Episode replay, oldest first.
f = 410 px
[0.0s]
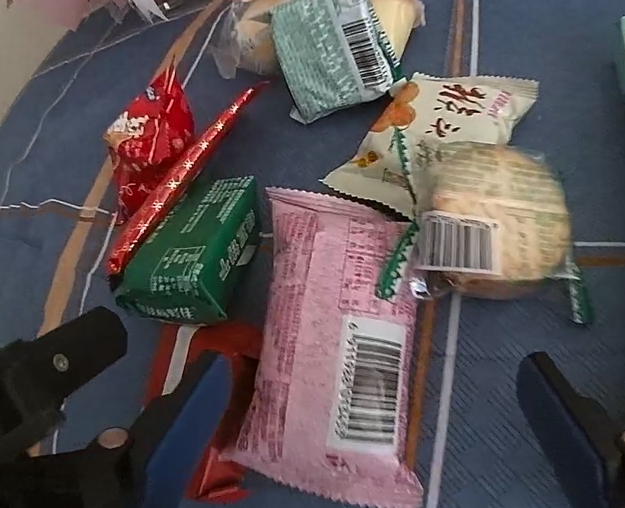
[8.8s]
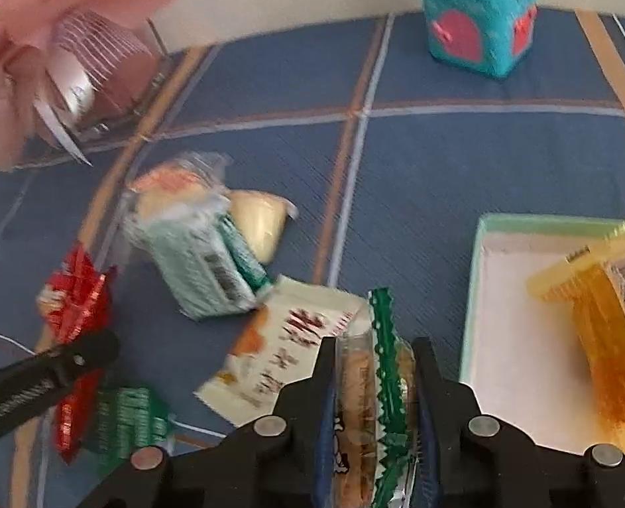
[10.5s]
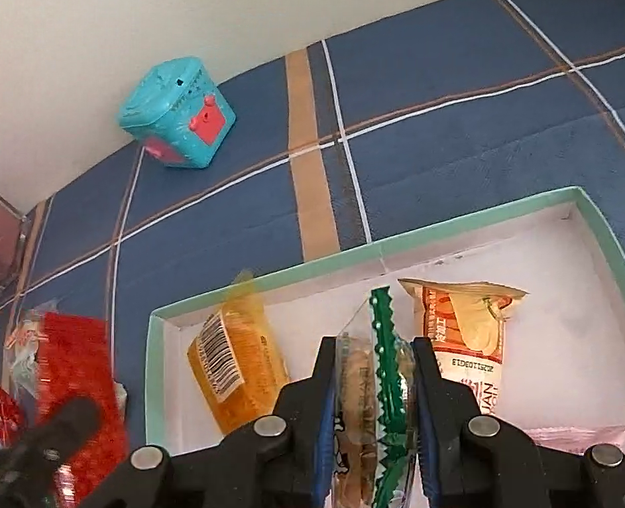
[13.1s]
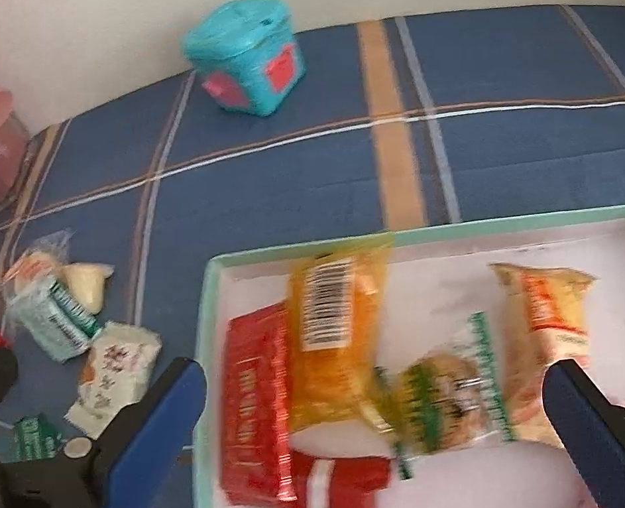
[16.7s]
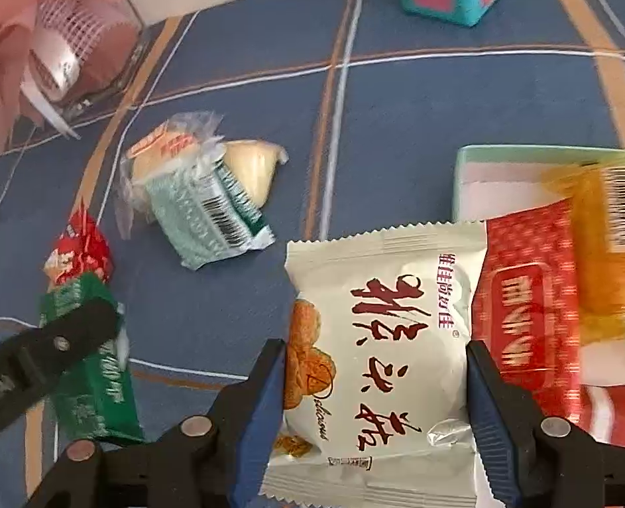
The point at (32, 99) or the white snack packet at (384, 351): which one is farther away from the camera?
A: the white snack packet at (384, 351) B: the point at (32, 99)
B
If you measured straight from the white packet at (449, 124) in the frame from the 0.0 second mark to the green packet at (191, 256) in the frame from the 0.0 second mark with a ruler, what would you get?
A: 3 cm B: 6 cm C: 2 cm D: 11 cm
D
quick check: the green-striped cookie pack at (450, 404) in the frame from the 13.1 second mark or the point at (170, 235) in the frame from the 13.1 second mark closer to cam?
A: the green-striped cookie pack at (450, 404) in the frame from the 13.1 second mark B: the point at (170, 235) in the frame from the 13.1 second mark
A
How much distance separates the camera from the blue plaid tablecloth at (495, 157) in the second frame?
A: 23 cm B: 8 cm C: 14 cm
A
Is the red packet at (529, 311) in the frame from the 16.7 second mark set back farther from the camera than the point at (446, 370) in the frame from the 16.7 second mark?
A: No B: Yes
B
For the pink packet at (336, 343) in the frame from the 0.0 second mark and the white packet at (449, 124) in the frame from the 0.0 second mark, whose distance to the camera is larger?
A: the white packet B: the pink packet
A
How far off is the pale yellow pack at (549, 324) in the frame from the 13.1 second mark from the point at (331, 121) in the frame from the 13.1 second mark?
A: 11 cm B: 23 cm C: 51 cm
B
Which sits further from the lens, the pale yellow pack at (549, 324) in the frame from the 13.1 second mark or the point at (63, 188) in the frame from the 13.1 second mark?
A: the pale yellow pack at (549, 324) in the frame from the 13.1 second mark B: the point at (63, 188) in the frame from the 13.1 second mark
B
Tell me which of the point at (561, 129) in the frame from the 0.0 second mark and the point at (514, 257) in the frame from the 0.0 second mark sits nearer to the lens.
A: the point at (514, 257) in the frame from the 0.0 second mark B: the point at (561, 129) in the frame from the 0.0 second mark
A
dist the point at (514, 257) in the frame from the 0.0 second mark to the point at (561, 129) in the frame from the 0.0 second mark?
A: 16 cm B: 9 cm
B
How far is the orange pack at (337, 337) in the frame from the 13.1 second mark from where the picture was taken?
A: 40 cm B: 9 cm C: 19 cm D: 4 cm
C
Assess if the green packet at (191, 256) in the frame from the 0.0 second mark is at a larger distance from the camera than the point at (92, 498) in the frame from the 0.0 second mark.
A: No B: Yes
B
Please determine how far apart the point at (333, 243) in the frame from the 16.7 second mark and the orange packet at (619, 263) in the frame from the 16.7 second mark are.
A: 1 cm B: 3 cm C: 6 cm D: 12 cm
D
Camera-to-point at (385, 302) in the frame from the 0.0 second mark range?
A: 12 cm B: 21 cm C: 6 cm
A
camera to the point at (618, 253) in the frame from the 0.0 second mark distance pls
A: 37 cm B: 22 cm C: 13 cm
C
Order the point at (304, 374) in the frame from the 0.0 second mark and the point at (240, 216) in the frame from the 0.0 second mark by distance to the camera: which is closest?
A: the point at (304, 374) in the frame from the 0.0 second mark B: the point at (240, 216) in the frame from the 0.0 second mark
A
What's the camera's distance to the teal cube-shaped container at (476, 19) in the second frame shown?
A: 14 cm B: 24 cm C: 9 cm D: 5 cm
B
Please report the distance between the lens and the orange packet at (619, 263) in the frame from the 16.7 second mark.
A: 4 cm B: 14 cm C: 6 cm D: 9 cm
B
